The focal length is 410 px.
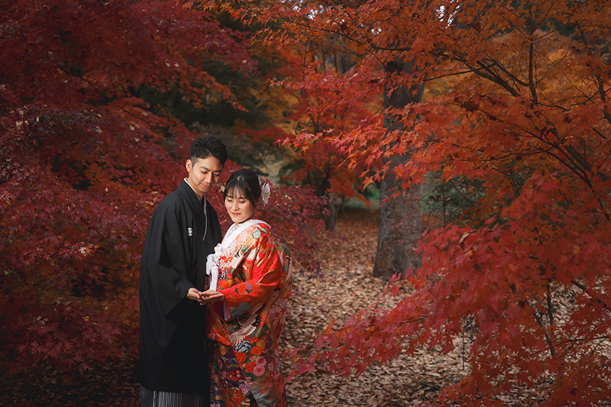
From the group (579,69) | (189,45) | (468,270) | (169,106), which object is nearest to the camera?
(468,270)

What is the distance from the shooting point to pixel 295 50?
1133 cm

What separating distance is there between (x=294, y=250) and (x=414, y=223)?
310 cm

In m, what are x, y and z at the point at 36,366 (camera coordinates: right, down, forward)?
(-3.04, 1.85, 4.62)

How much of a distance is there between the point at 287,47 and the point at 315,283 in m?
6.23

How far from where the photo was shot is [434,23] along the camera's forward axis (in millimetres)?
2826

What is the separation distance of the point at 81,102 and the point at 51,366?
2.90 metres

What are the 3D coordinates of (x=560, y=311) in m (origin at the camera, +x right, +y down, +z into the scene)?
(4.05, 1.71, 6.51)

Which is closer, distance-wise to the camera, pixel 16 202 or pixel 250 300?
pixel 250 300

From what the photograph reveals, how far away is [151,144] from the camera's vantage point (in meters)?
4.27

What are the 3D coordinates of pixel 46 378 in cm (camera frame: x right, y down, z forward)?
(-280, 189, 443)

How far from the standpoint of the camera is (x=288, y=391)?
14.8ft

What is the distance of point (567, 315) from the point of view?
6270 millimetres

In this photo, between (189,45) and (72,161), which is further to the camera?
(189,45)

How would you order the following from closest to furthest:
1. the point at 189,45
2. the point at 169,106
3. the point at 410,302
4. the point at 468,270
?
1. the point at 468,270
2. the point at 410,302
3. the point at 189,45
4. the point at 169,106

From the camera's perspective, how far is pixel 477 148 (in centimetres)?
246

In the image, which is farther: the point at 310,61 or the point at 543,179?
the point at 310,61

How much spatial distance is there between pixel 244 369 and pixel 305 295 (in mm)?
5214

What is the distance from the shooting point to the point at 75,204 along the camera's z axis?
3260 mm

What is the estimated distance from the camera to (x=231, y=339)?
2562mm

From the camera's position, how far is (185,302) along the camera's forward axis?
2.44m

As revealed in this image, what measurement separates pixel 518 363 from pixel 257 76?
9.94 metres

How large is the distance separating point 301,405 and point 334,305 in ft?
10.2
